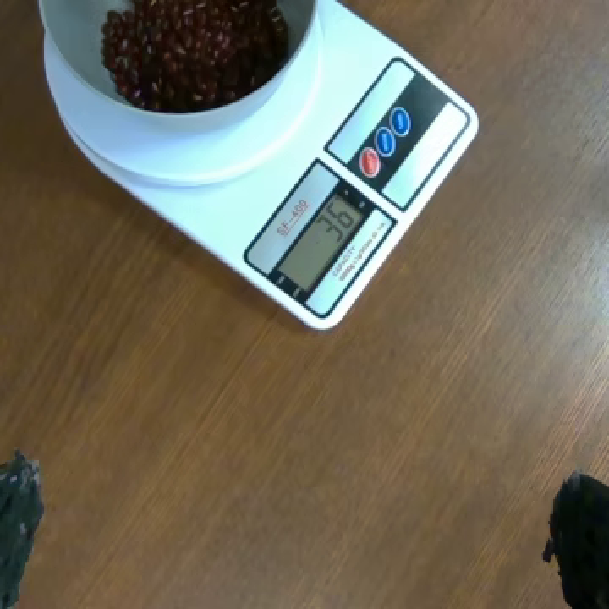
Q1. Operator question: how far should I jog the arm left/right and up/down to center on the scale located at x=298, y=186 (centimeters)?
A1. 0.3 centimeters left / 0.0 centimeters up

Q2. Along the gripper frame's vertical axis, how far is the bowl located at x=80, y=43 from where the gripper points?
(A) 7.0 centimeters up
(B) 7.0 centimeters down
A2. (A) 7.0 centimeters up

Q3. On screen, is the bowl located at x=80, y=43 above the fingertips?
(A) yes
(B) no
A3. (A) yes

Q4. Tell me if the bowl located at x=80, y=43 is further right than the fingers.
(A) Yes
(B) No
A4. (B) No

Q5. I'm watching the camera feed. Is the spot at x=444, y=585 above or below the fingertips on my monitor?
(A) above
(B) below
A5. (B) below

